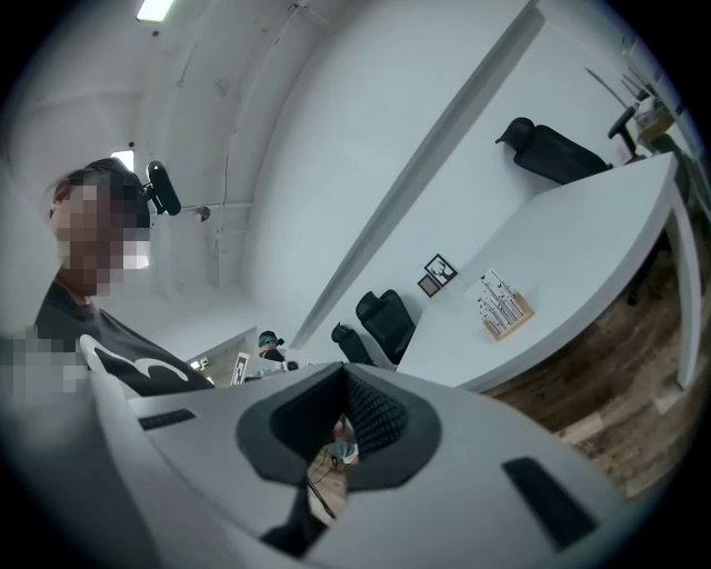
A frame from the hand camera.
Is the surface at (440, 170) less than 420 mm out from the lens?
No

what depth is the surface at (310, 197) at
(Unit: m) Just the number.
1.417

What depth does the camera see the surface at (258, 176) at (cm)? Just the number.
173.1

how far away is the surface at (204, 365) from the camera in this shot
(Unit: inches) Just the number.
114.0

